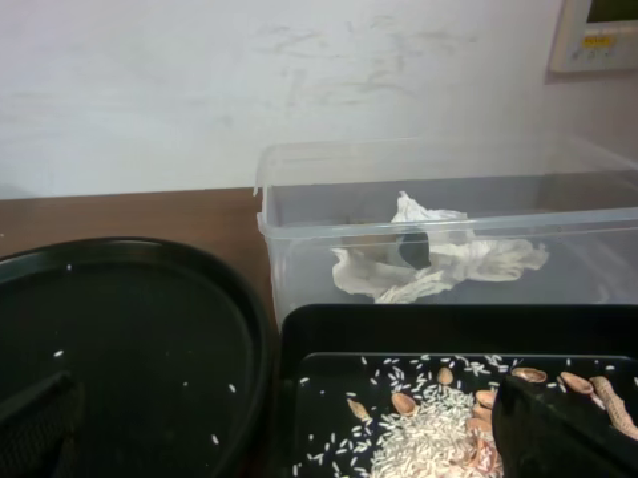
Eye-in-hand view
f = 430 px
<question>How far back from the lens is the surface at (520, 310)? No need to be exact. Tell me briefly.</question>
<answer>I'd say 318 mm.</answer>
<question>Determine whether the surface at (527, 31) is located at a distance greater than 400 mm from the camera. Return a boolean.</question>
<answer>true</answer>
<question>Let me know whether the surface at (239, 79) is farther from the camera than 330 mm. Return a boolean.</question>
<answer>true</answer>
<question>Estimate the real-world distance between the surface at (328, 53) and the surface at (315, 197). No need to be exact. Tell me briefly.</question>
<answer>Looks like 195 mm.</answer>
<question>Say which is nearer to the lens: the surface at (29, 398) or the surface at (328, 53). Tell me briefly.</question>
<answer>The surface at (29, 398) is nearer.</answer>
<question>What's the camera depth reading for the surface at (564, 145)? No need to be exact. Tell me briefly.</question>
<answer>It's 475 mm away.</answer>
